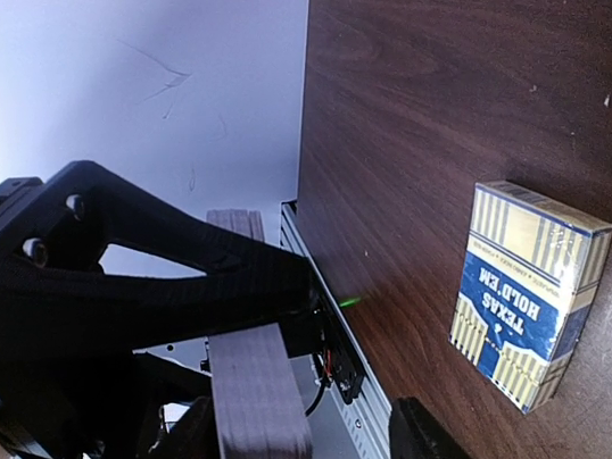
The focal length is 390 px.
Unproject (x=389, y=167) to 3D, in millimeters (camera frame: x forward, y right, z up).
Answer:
(282, 63, 46)

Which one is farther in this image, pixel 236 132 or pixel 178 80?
pixel 236 132

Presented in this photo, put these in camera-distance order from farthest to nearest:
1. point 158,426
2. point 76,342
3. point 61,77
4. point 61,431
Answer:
point 61,77 > point 158,426 > point 61,431 > point 76,342

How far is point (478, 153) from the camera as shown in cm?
18.8

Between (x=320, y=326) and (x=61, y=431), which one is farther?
(x=320, y=326)

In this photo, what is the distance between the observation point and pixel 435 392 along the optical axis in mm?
250

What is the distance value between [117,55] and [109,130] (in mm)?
102

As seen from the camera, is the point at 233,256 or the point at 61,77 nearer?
the point at 233,256

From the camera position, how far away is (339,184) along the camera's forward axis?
379 millimetres

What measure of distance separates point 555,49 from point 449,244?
0.13 m

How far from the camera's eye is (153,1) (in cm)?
38.0

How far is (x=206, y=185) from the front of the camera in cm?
54.8

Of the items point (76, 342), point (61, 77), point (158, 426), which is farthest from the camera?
point (61, 77)

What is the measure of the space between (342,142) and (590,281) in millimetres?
270

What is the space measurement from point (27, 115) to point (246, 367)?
20.57 inches

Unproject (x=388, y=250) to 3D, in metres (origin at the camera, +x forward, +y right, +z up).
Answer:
(0.298, 0.065, -0.017)

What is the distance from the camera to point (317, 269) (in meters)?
0.48

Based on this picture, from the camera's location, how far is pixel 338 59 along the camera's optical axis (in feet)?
1.12

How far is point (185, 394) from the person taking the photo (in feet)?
0.46

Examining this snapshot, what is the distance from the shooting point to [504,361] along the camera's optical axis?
157mm

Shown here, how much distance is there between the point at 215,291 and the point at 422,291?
207mm

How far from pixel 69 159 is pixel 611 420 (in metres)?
0.60

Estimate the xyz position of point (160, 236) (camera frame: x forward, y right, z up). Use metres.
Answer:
(0.099, -0.039, -0.002)
